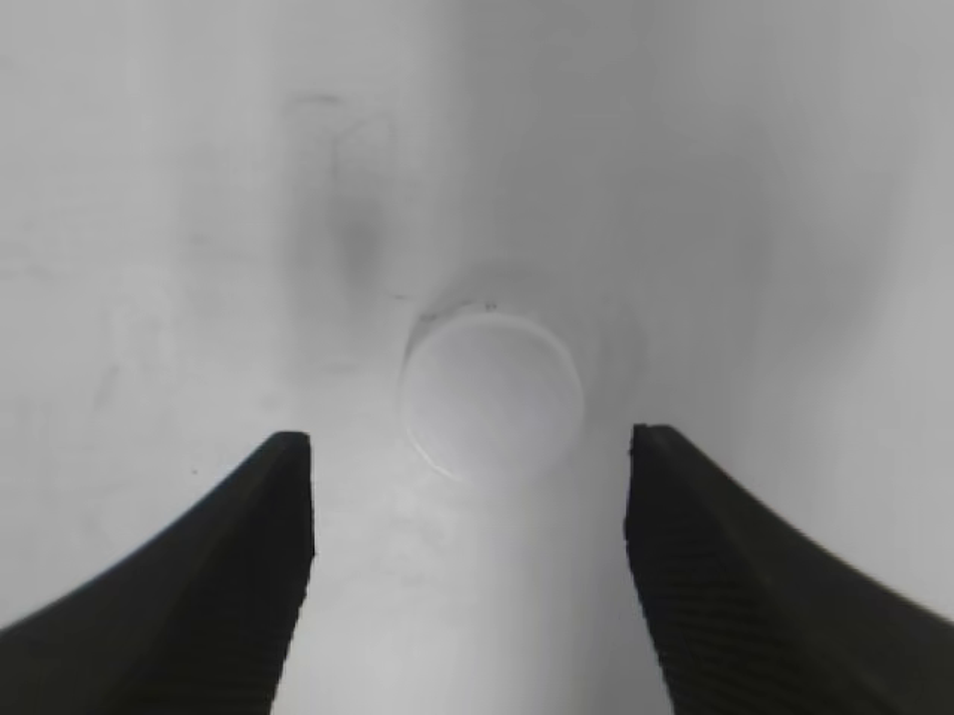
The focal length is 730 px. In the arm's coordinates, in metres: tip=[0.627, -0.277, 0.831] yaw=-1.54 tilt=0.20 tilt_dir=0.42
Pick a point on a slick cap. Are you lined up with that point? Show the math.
Slick cap: at (492, 395)
Spot straight below the gripper: (483, 402)
Offset right in the image: about 0.002 m
Offset up in the image: about 0.001 m
Image right, in the arm's axes = (cos(yaw), sin(yaw)) = (cos(-1.54), sin(-1.54)) = (0.031, -1.000)
Image up, in the arm's axes = (-sin(yaw), cos(yaw)) = (1.000, 0.031)
Move = offset right * image right + offset up * image up = 0.002 * (0.031, -1.000) + 0.001 * (1.000, 0.031) = (0.001, -0.002) m
Goal = tip + move = (0.627, -0.277) + (0.001, -0.002) = (0.628, -0.279) m
Length of the move = sqrt(0.001^2 + (-0.002)^2) = 0.002 m
Lined up (within 0.02 m)? 0.002 < 0.02, so yes
